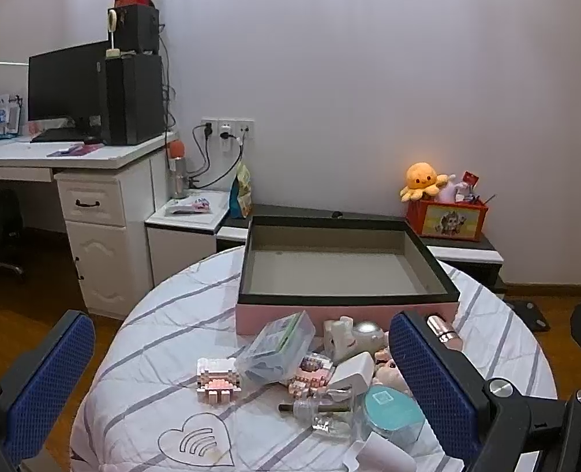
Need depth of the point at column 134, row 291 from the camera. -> Estimated at 1.33 m.
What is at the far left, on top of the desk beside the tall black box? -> It is a black computer monitor.
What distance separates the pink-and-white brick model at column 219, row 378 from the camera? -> Roughly 0.33 m.
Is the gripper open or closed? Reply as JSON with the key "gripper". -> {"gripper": "open"}
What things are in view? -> In view are a desk with a monitor, a wall socket, an open box with a dark rim, a red box with toys, and a pile of small items on a white patterned surface.
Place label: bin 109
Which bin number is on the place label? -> The place label says bin 109.
